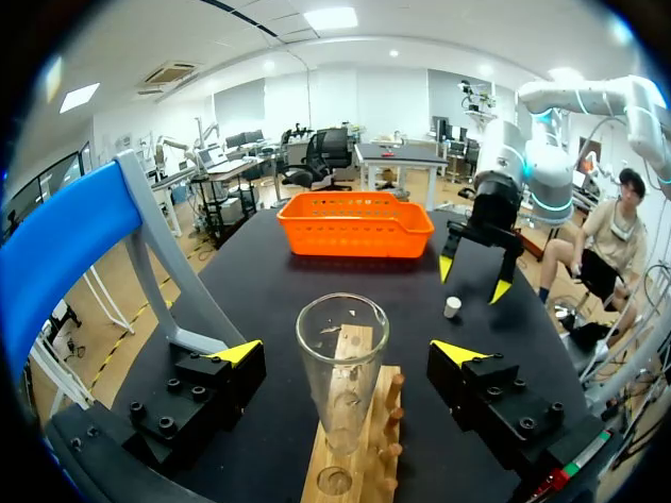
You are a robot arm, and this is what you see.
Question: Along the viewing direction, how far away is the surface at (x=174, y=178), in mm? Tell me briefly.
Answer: Seen from the camera, the surface at (x=174, y=178) lies at a depth of 2350 millimetres.

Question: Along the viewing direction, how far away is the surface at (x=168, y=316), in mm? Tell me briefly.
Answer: Seen from the camera, the surface at (x=168, y=316) lies at a depth of 252 millimetres.

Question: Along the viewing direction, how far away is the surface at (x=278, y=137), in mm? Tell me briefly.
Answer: Seen from the camera, the surface at (x=278, y=137) lies at a depth of 4843 millimetres.

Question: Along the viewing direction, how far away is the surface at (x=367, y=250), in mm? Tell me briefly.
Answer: Seen from the camera, the surface at (x=367, y=250) lies at a depth of 429 millimetres.

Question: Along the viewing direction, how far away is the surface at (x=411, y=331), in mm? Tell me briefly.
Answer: Seen from the camera, the surface at (x=411, y=331) lies at a depth of 283 millimetres.

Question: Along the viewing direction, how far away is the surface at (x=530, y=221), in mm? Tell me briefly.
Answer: Seen from the camera, the surface at (x=530, y=221) lies at a depth of 2311 millimetres.

